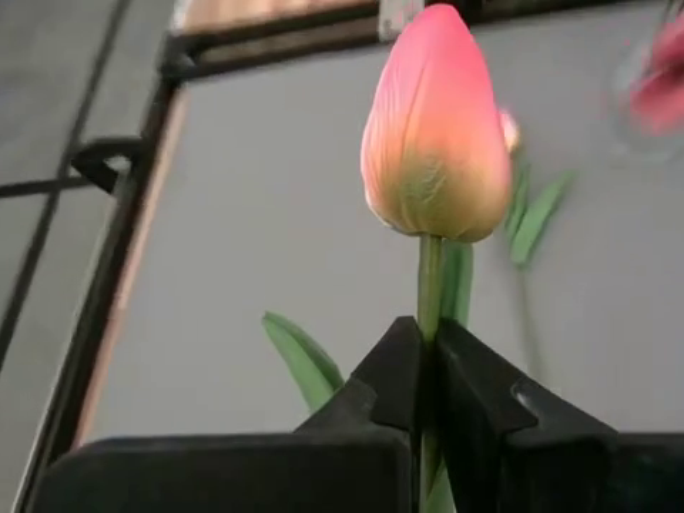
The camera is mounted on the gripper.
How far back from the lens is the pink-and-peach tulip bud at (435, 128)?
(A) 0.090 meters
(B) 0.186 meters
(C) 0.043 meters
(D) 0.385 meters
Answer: (A) 0.090 meters
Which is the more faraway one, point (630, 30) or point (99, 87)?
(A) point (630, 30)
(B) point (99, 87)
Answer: (B) point (99, 87)
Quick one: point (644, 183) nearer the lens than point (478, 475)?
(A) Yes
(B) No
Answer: (B) No
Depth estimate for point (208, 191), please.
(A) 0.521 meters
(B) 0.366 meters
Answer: (A) 0.521 meters
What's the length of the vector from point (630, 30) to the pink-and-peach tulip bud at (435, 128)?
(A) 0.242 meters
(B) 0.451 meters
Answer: (B) 0.451 meters
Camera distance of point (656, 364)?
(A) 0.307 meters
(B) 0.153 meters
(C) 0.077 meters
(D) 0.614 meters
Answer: (A) 0.307 meters
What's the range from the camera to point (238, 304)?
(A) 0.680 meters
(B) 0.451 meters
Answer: (B) 0.451 meters
